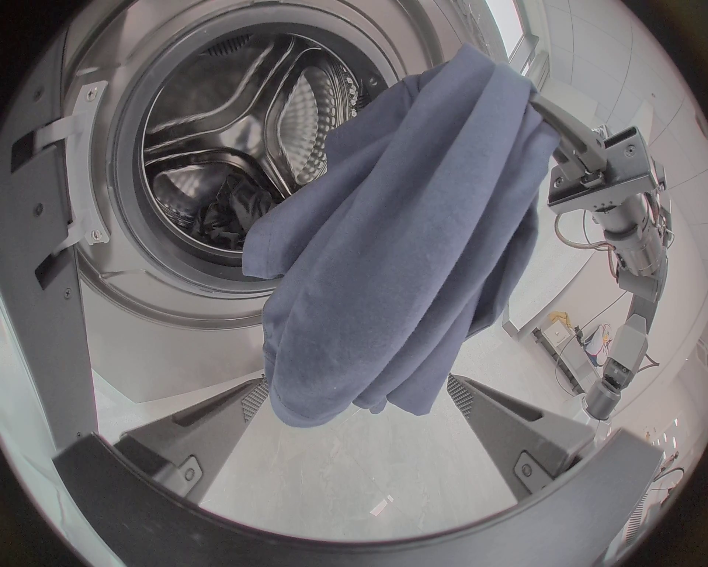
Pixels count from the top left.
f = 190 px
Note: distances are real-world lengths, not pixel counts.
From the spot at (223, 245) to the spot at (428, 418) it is 74.7 centimeters.
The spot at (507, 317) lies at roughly 145.4 centimeters from the camera.
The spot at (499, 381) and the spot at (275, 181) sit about 139.2 centimeters from each other.
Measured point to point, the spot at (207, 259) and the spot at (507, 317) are 205.8 centimeters apart.
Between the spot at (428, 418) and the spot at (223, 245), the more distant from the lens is the spot at (428, 418).
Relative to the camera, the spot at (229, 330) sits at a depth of 26.4 centimeters.
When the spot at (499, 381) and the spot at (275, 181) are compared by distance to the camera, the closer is the spot at (275, 181).
